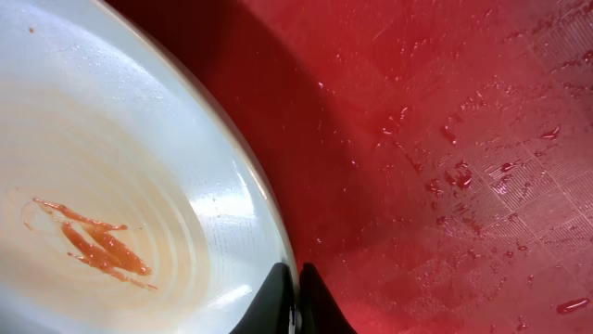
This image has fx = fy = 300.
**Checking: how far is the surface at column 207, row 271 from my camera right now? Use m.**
~0.107m

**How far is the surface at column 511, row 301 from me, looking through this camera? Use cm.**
~10.1cm

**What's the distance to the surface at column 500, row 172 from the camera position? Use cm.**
~8.0cm

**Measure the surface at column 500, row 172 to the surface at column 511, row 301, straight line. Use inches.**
~2.0in

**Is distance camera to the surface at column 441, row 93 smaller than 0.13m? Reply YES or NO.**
YES

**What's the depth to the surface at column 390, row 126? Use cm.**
~7.9cm

